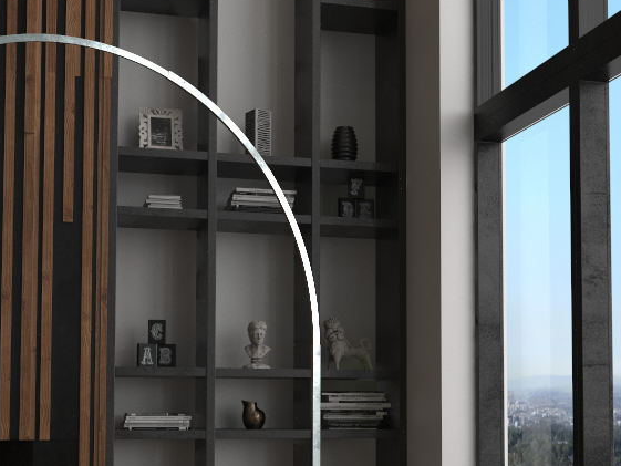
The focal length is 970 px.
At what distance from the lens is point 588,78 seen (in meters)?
3.69

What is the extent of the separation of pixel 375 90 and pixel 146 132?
1.25 meters

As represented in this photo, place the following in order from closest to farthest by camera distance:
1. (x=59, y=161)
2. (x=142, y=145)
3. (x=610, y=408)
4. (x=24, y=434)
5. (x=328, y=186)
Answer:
1. (x=610, y=408)
2. (x=24, y=434)
3. (x=59, y=161)
4. (x=142, y=145)
5. (x=328, y=186)

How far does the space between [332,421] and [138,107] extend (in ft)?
6.04

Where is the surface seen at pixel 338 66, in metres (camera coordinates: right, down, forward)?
(0.14, -0.86, 5.27)

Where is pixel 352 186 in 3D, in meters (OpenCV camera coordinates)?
(0.21, -0.22, 4.92)

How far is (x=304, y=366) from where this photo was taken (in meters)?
4.72

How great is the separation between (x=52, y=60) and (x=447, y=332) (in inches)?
83.8

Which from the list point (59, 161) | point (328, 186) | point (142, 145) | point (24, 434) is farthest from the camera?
point (328, 186)

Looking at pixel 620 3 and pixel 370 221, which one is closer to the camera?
pixel 620 3

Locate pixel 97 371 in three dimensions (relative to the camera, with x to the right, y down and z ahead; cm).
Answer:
(-93, 61, 418)

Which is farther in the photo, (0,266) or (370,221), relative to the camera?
(370,221)

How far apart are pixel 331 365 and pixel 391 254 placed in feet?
2.14

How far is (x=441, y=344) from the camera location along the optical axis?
171 inches

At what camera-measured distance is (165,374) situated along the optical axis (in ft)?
14.5

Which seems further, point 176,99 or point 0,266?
point 176,99

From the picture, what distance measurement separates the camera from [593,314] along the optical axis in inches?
141

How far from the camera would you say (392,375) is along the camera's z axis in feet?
15.5

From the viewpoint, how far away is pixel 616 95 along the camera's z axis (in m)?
3.66

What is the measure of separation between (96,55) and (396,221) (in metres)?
1.62

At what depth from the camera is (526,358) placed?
415 cm

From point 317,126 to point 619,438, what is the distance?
214cm

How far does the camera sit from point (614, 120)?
12.0 ft
